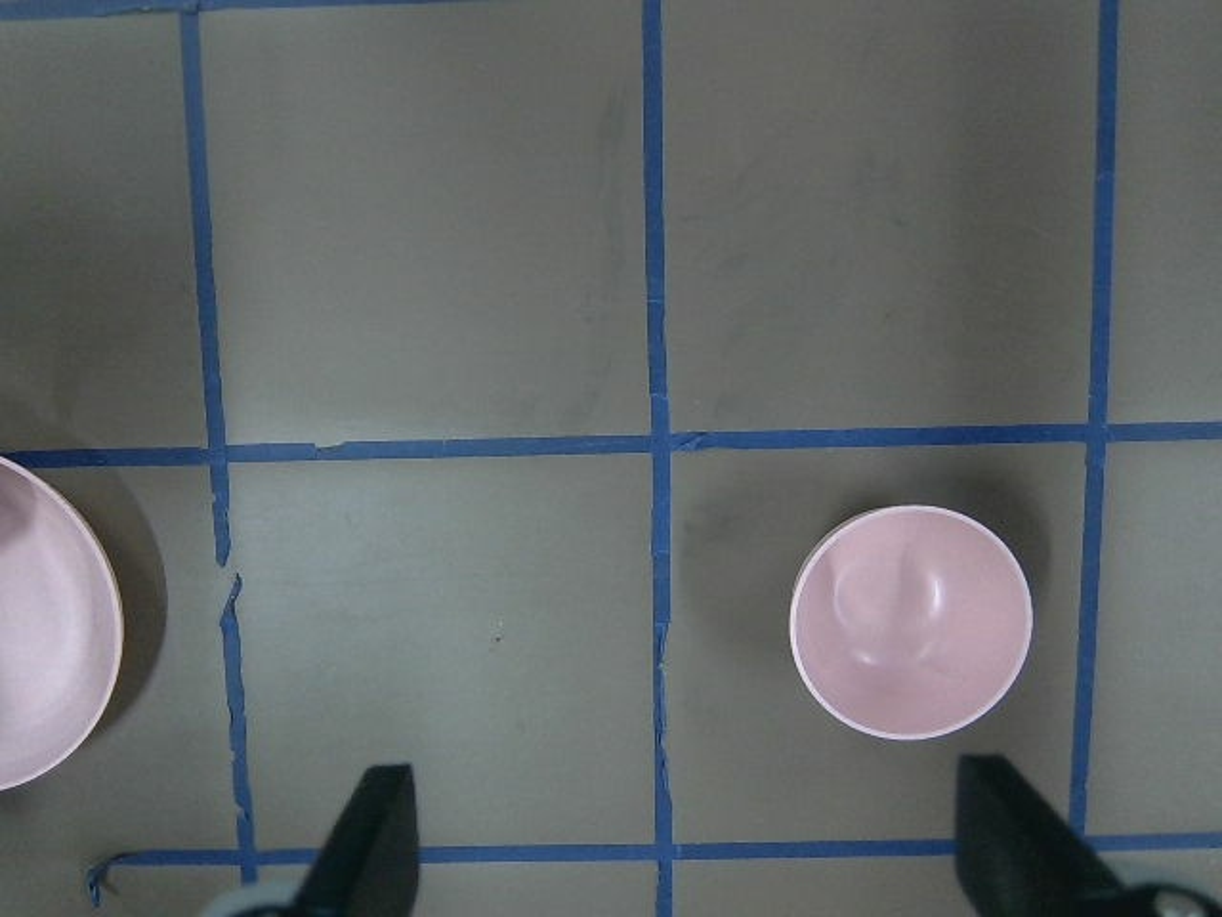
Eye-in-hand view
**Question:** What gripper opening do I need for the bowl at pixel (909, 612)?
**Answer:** 11.8 centimeters.

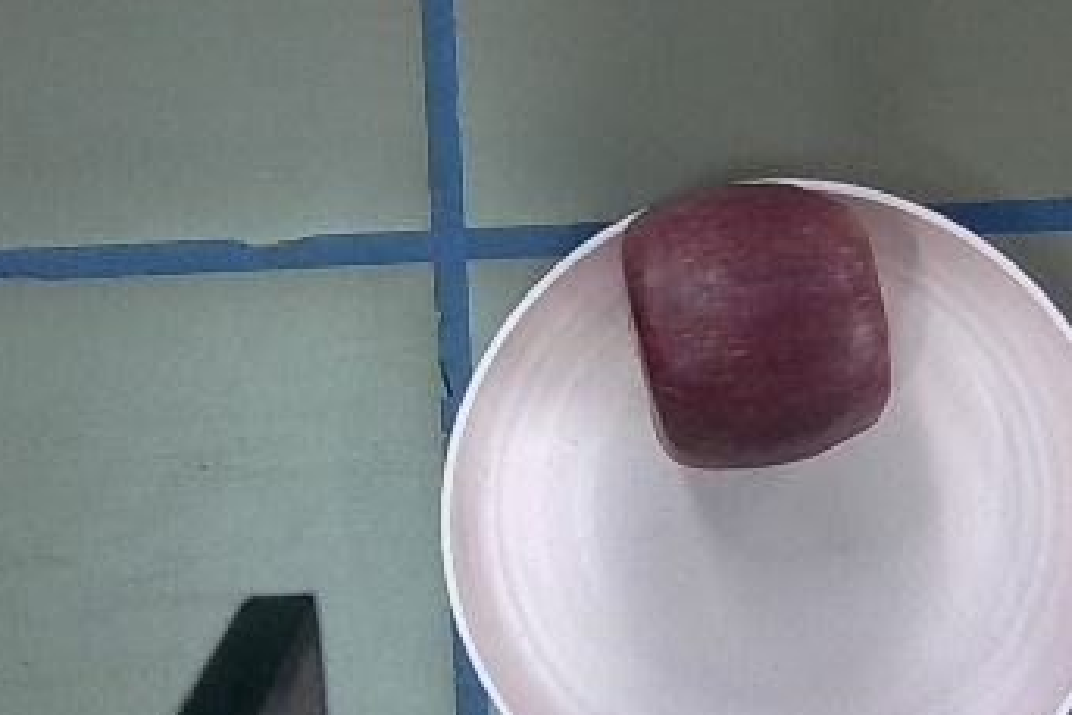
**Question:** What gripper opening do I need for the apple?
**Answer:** 6.4 centimeters.

